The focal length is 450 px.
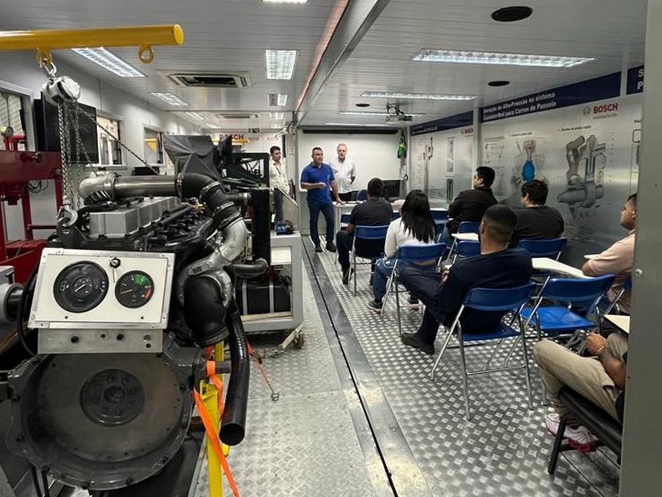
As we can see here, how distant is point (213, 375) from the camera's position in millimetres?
1308

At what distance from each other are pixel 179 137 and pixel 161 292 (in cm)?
272

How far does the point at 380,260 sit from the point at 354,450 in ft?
7.91

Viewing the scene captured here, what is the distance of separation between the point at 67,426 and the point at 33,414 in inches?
3.9

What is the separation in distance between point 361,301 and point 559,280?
2.33 metres

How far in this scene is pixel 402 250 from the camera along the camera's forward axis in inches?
147

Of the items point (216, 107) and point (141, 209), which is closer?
point (141, 209)

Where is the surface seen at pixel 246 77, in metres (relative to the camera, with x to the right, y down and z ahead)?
(-1.14, -2.30, 6.10)

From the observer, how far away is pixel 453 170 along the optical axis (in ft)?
28.1

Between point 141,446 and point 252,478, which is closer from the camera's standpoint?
point 141,446

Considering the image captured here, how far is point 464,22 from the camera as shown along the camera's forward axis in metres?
3.11

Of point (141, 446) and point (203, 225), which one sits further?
point (203, 225)

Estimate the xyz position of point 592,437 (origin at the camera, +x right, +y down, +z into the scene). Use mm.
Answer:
(1203, 867, 2082)

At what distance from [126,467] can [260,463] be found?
0.94 meters

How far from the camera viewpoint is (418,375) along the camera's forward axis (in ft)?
10.0

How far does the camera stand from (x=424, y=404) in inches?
106

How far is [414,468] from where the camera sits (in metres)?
2.11

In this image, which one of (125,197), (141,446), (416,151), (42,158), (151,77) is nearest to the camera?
(141,446)

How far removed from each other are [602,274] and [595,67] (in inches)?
106

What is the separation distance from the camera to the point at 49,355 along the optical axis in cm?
127

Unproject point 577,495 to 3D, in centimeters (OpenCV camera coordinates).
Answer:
(105, 106, 193)

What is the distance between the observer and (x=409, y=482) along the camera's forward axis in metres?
2.02

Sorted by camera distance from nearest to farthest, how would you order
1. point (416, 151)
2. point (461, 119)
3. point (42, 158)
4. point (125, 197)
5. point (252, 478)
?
point (125, 197) → point (252, 478) → point (42, 158) → point (461, 119) → point (416, 151)
